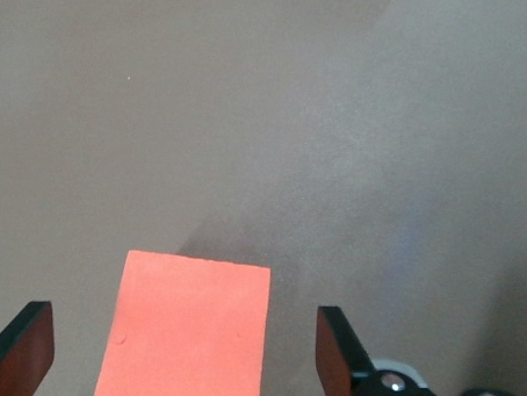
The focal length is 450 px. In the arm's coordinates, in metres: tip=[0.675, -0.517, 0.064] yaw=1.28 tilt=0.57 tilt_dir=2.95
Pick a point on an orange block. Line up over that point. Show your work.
Orange block: pixel (185, 347)
Where the gripper would land: (187, 330)
Error right in the picture ~ 0.000 m
Error up in the picture ~ -0.005 m
Picture right, in the arm's axes = (cos(yaw), sin(yaw)) = (cos(1.28), sin(1.28)) = (0.287, 0.958)
Picture up, in the arm's axes = (-sin(yaw), cos(yaw)) = (-0.958, 0.287)
Move = error right * picture right + error up * picture up = 0.000 * (0.287, 0.958) + (-0.005) * (-0.958, 0.287) = (0.005, -0.001) m
New position = tip + move = (0.675, -0.517) + (0.005, -0.001) = (0.680, -0.518) m
Length of the move = sqrt(0.005**2 + (-0.001)**2) = 0.005 m
Already lined up (within 0.02 m)? 0.005 < 0.02, so yes
